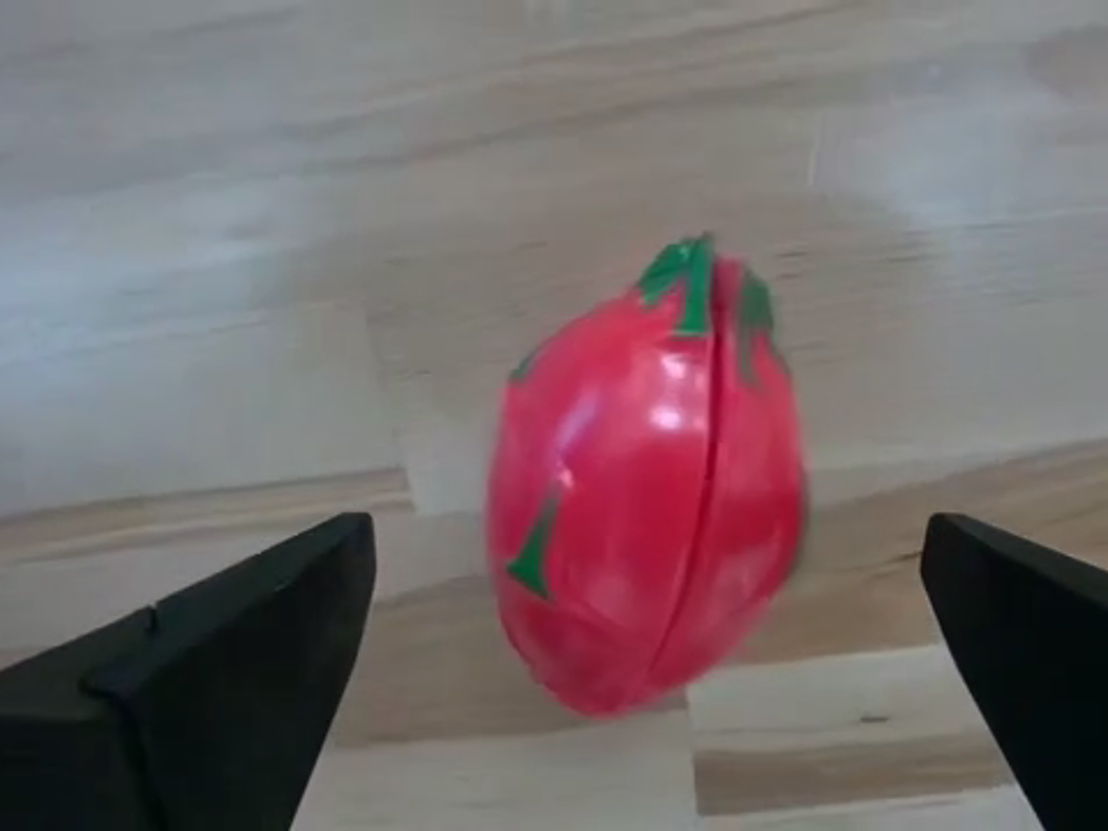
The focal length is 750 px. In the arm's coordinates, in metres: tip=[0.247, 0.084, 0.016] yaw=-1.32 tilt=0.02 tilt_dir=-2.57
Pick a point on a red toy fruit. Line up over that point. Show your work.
Red toy fruit: pixel (647, 469)
Where the gripper would land: (668, 552)
Error right in the picture: about -0.004 m
Error up in the picture: about 0.017 m
Picture right, in the arm's axes = (cos(yaw), sin(yaw)) = (cos(-1.32), sin(-1.32)) = (0.248, -0.969)
Picture up, in the arm's axes = (-sin(yaw), cos(yaw)) = (0.969, 0.248)
Move = error right * picture right + error up * picture up = -0.004 * (0.248, -0.969) + 0.017 * (0.969, 0.248) = (0.015, 0.008) m
Goal = tip + move = (0.247, 0.084) + (0.015, 0.008) = (0.262, 0.092) m
Length of the move = sqrt(0.015^2 + 0.008^2) = 0.017 m
Already lined up (within 0.02 m)? 0.017 < 0.02, so yes
